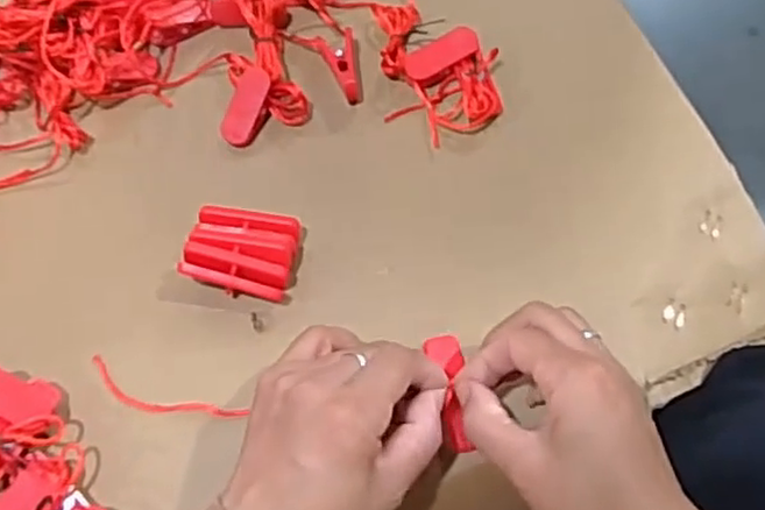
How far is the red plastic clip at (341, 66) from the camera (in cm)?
48.3
